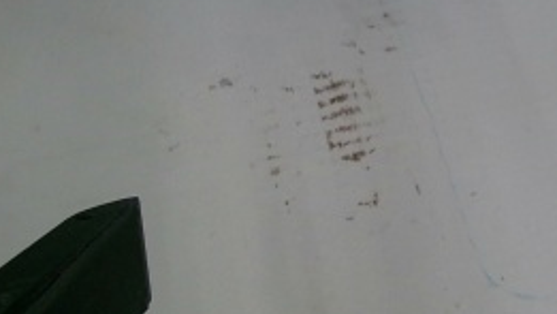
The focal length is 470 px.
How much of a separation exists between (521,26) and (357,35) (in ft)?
0.450

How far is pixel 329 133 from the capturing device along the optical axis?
1.046ft

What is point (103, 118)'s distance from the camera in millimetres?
319

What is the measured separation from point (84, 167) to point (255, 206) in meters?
0.110

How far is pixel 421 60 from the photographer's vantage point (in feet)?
1.134

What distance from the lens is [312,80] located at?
0.336 metres

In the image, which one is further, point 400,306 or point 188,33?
point 188,33

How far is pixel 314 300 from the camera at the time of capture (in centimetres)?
27.3

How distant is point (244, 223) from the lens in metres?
0.291

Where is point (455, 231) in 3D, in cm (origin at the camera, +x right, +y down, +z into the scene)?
(11.6, 4.9, 29.2)

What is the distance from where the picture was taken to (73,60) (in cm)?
33.6

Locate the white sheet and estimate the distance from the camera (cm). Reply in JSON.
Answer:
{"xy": [193, 253], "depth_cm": 28.3}

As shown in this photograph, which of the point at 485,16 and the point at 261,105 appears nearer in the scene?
the point at 261,105

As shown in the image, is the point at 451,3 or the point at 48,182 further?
the point at 451,3

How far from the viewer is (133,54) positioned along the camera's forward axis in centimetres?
34.0

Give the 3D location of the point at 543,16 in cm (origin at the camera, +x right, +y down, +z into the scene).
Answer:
(21.8, -11.6, 36.9)

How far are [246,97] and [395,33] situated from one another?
5.00 inches

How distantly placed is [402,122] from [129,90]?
0.189 metres
